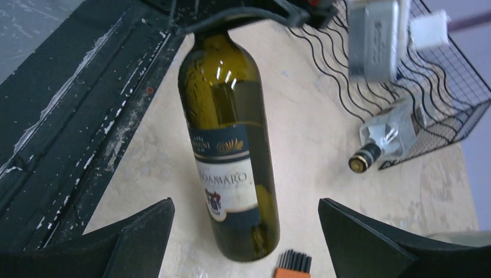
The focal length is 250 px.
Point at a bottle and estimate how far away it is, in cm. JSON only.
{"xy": [220, 87], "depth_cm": 19.7}
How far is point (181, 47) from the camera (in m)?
0.385
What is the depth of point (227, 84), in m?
0.198
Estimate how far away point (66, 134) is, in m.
0.272
